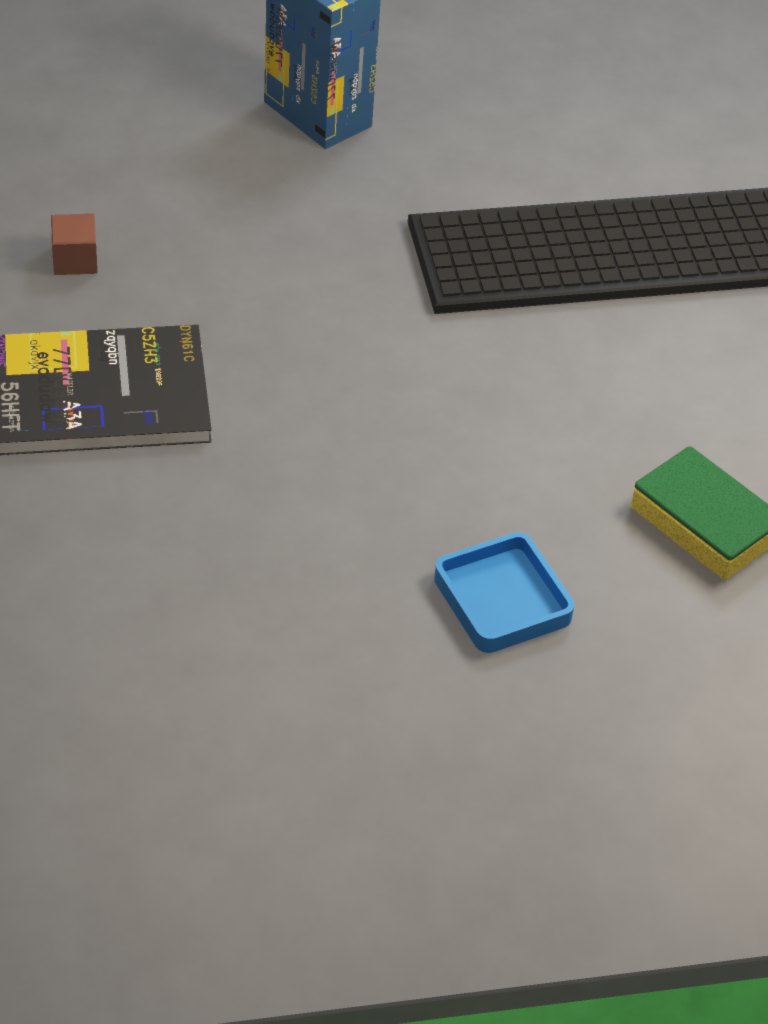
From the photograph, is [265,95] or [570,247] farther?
[265,95]

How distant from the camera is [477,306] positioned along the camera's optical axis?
195.8cm

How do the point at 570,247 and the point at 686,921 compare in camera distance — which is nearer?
the point at 686,921

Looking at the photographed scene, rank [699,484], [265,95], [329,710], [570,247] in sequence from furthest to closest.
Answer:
[265,95] > [570,247] > [699,484] > [329,710]

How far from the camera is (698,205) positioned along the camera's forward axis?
206.0 cm

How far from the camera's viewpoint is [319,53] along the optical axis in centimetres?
204.0

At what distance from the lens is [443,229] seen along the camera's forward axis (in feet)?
6.621

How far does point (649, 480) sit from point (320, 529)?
0.914ft

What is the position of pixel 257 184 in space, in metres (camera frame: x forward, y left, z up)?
(2.069, 0.123, 0.317)

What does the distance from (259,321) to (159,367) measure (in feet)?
0.389

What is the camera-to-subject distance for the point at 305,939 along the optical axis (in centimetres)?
150.7

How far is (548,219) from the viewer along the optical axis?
80.16 inches

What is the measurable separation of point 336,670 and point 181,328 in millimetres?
396

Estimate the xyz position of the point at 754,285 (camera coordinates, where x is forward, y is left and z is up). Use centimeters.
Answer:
(200.4, -34.8, 21.3)

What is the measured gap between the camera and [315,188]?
81.49 inches

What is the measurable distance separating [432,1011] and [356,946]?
7.0 centimetres

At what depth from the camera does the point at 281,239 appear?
201.6 centimetres
